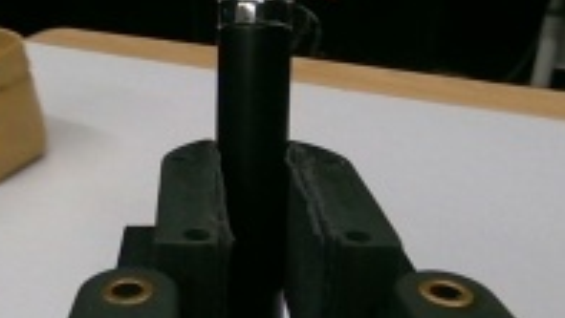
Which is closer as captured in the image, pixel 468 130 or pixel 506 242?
pixel 506 242

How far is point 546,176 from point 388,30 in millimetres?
1475

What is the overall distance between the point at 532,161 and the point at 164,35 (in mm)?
1296

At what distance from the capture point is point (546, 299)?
0.879ft

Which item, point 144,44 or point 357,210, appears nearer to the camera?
point 357,210

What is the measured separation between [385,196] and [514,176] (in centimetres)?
7.2

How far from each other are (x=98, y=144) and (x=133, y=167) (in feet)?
0.14

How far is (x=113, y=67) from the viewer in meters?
0.52

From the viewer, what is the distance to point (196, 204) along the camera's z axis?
0.08m

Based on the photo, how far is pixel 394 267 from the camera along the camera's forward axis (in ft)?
0.25

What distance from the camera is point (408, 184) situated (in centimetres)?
34.7

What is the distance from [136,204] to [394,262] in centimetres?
27.6

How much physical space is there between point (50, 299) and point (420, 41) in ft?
5.11

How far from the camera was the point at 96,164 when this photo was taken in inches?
14.83

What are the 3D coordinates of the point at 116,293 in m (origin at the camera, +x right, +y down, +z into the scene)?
(-0.019, 0.015, 0.068)

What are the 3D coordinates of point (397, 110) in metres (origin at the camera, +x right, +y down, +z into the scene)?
(0.075, -0.032, 0.432)

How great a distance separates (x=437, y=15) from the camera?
165.5 centimetres

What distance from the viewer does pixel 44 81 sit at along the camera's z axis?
50.2cm

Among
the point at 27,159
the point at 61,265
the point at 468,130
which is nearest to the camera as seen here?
the point at 61,265

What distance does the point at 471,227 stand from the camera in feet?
1.03

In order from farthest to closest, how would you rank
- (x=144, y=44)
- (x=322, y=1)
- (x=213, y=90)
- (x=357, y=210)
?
(x=322, y=1) > (x=144, y=44) > (x=213, y=90) > (x=357, y=210)

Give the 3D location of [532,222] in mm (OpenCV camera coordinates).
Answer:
(117, 30, 315)

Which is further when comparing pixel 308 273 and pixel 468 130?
pixel 468 130
